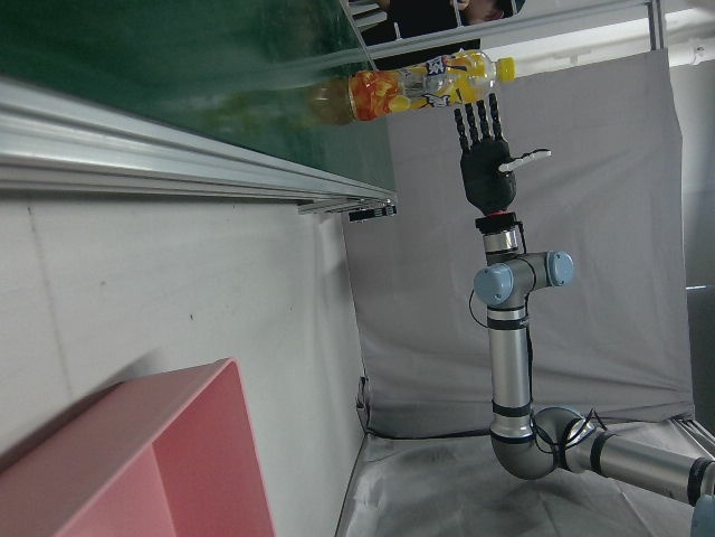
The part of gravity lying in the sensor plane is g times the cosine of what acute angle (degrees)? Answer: 10 degrees
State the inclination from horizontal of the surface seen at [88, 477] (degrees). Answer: 85 degrees
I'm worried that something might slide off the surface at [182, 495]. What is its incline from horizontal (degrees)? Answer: 90 degrees
